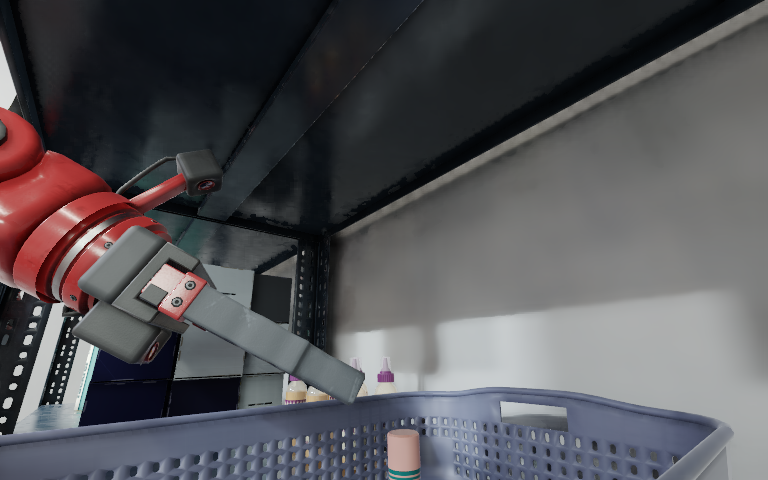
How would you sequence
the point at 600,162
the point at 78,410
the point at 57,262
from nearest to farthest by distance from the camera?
the point at 57,262
the point at 600,162
the point at 78,410

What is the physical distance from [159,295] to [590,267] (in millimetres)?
362

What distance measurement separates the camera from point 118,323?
17.8 cm

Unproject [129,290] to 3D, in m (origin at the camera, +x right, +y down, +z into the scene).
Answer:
(-0.126, 0.025, 0.164)

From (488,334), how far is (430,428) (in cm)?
12.9

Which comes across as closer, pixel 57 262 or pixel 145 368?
pixel 57 262

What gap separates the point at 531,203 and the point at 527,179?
3.2 cm

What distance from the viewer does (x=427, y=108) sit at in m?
0.38

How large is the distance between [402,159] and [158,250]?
1.174 feet

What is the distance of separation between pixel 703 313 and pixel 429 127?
1.040 feet

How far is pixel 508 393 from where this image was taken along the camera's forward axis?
31.0 cm

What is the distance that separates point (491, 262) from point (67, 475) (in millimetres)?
413

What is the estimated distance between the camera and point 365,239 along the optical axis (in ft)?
2.18

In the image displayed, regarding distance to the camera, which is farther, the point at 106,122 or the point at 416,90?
the point at 106,122

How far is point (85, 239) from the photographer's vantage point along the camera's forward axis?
0.17m

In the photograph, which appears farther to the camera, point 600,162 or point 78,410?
point 78,410

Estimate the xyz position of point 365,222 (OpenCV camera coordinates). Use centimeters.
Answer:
(-3.8, -3.6, 67.6)

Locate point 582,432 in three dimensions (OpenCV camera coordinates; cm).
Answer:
(15.3, 14.9, 25.6)

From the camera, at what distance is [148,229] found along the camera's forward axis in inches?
7.62

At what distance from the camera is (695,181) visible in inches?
11.19

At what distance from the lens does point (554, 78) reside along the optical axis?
0.34 m

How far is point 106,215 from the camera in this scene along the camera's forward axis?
18.3cm

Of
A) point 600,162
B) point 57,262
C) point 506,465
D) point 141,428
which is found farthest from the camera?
point 600,162
